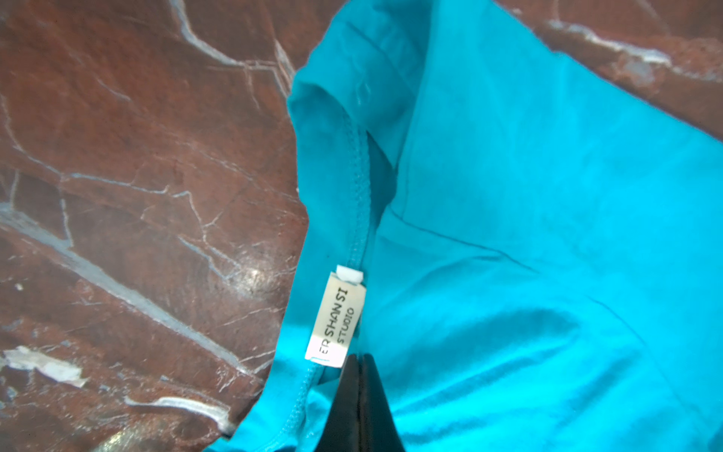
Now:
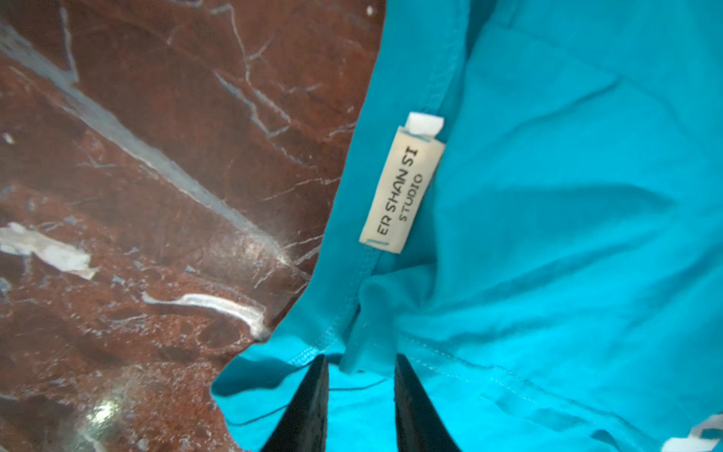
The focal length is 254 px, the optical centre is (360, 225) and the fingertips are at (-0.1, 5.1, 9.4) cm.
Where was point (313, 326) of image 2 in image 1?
[270, 426]
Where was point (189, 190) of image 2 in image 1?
[161, 319]
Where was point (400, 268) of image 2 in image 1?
[341, 379]
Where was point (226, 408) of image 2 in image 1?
out of view
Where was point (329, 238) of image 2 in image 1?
[280, 355]
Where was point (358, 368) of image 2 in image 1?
out of view
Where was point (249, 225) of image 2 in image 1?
[212, 344]
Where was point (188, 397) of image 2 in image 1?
out of view
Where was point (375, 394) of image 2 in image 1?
out of view
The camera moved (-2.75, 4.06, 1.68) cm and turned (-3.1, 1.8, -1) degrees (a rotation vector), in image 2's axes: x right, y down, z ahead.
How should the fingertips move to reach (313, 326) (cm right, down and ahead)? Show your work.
Match in image 1: (270, 426)
Lens distortion: small, but non-square pixels can throw off triangulation
Depth by eye ≈ 9.9 cm
Right of the camera ≈ -1.8 cm
Down from the camera ≈ 3.7 cm
Offset = (right, down, depth) - fingertips = (-1.8, 3.7, 9.9) - (-0.1, 5.1, 9.4) = (-1.7, -1.4, 0.5) cm
Between the fingers? maybe
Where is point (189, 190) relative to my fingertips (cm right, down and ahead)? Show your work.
Match in image 1: (161, 319)
Lens distortion: small
With the camera's turn undone = (161, 319) rotated by (3.1, -1.8, 1) degrees = (150, 302)
Disparity in y = 302 - 190 = 112 px
Pixels from centre = 302 - 225 = 77 px
Depth = (focal length · move down - pixels from centre · move ahead) / disparity = (254 · 4.06 - 77 · 1.68) / 112 = (1031.24 - 129.36) / 112 = 901.88 / 112 = 8.1 cm
Right of the camera = (x - centre x) · depth / focal length = (189 - 360) · 8.1 / 254 = -5.5 cm
Down from the camera = (y - centre y) · depth / focal length = (190 - 225) · 8.1 / 254 = -1.1 cm
Offset = (right, down, depth) - fingertips = (-5.5, -1.1, 8.1) - (-0.1, 5.1, 9.4) = (-5.4, -6.2, -1.3) cm
Between the fingers? no
